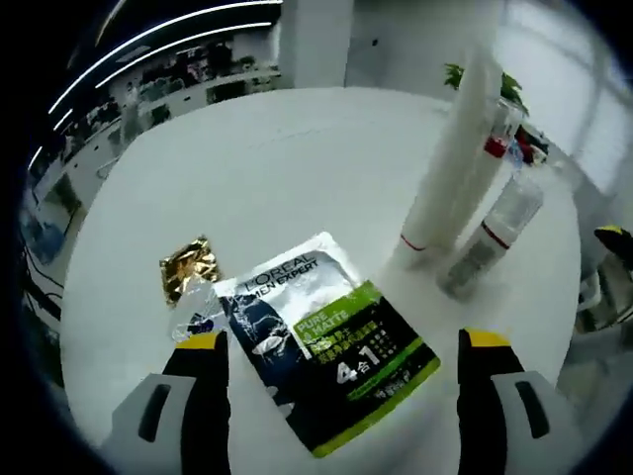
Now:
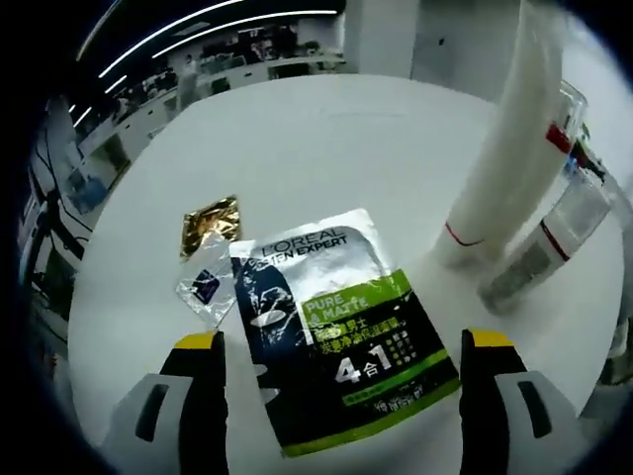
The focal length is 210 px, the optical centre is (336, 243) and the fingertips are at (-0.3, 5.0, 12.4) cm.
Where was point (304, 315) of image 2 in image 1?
[297, 335]
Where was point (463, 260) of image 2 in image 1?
[420, 261]
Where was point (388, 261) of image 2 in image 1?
[356, 275]
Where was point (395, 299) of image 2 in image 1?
[369, 305]
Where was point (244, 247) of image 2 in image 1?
[228, 286]
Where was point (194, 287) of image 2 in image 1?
[189, 331]
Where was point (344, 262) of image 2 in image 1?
[320, 283]
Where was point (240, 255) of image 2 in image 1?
[226, 294]
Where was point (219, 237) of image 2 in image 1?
[199, 279]
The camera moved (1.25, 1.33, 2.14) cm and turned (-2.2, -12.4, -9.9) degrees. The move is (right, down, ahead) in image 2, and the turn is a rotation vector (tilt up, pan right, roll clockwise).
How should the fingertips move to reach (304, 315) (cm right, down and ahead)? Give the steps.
Match in image 1: (297, 335)
Lens distortion: too large to triangulate
Depth: about 12.7 cm
Right of the camera: about -2.1 cm
Down from the camera: about 4.6 cm
From the fingertips = (right, down, depth) - fingertips = (-2.1, 4.6, 12.7) - (-0.3, 5.0, 12.4) = (-1.8, -0.4, 0.3) cm
Between the fingers? yes
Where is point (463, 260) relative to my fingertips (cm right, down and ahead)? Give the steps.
Match in image 1: (420, 261)
Lens distortion: large, but it mostly cancels out here
With the camera's turn undone = (420, 261) rotated by (2.2, 12.4, 9.9) degrees = (474, 275)
Disparity in y = 275 - 260 = 15 px
Pixels from centre = 275 - 243 = 32 px
Depth = (focal length * move down - pixels from centre * move ahead) / disparity = (210 * 1.33 - 32 * 2.14) / 15 = (279.3 - 68.48) / 15 = 210.82 / 15 = 14.1 cm
Right of the camera: about 9.9 cm
Down from the camera: about 1.3 cm
From the fingertips = (right, down, depth) - fingertips = (9.9, 1.3, 14.1) - (-0.3, 5.0, 12.4) = (10.2, -3.7, 1.7) cm
Between the fingers? no
